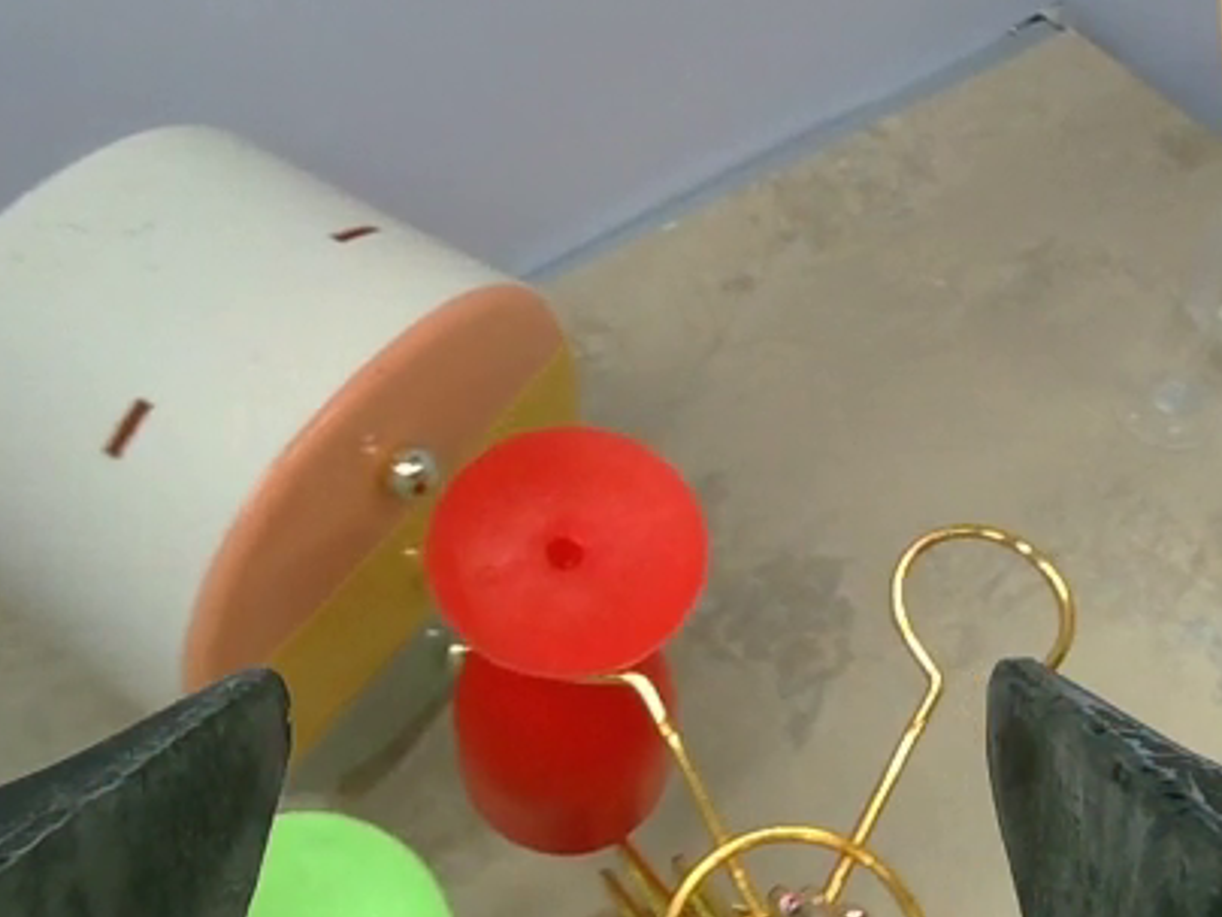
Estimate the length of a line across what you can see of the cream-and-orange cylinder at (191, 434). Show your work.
Actual size ≈ 20.2 cm
Endpoints: (48, 629), (362, 203)
Size in pixels = √((362 − 48)² + (629 − 203)²) = 529 px
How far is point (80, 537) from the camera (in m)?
0.407
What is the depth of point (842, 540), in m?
0.681
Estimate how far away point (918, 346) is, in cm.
76.2
